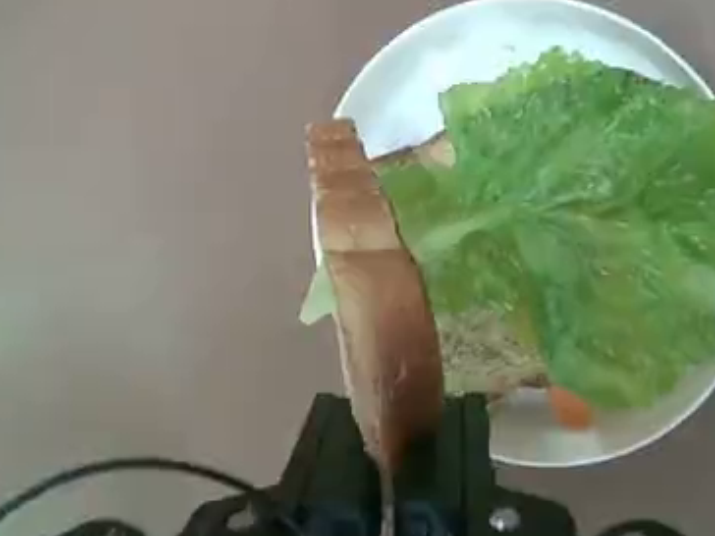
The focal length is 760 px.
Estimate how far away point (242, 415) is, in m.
0.394
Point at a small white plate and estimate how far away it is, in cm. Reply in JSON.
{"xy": [474, 40], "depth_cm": 30.4}
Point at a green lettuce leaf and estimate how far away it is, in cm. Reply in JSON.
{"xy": [584, 220], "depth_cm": 25.5}
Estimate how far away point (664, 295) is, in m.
0.240
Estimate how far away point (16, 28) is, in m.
0.443
